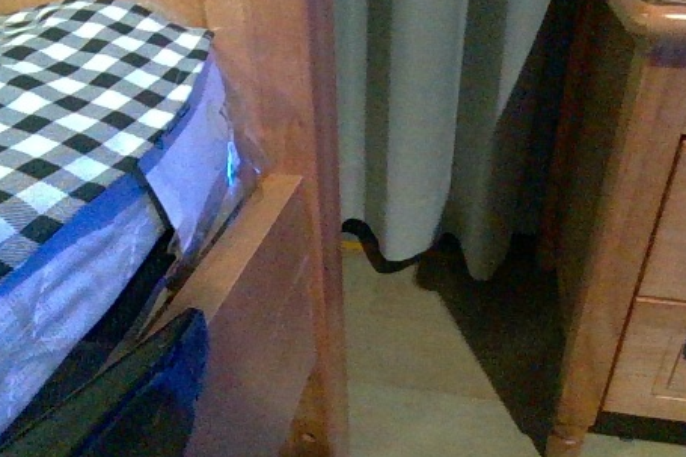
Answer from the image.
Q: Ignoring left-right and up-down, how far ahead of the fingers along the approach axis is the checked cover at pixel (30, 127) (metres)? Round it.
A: Approximately 0.14 metres
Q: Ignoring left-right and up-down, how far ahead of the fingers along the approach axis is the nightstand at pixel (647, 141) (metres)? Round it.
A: Approximately 0.31 metres
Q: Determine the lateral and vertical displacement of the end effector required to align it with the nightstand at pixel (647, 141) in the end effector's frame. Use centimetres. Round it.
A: Right 17 centimetres / down 10 centimetres
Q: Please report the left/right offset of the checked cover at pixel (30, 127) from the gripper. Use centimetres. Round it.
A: Left 15 centimetres
